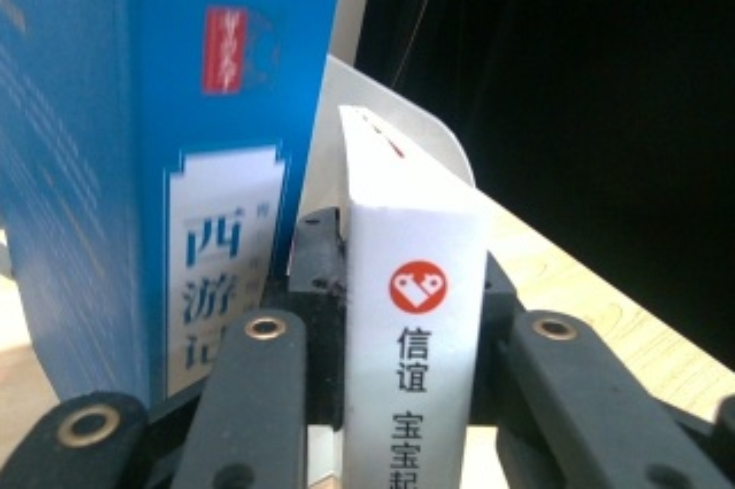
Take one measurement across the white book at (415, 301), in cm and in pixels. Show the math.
Actual span ≈ 1.8 cm
Opposite edges: (346, 302), (482, 301)
Span in pixels = √((482 − 346)² + (302 − 301)²) = 136 px
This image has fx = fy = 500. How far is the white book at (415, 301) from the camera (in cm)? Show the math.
Distance = focal length × actual span / span in pixels = 500 × 1.8 / 136 = 6.6 cm
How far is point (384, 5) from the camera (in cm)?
132.9
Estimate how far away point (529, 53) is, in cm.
131.3
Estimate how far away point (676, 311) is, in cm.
101.3
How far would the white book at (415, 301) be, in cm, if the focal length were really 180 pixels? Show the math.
Distance = focal length × actual span / span in pixels = 180 × 1.8 / 136 = 2.4 cm
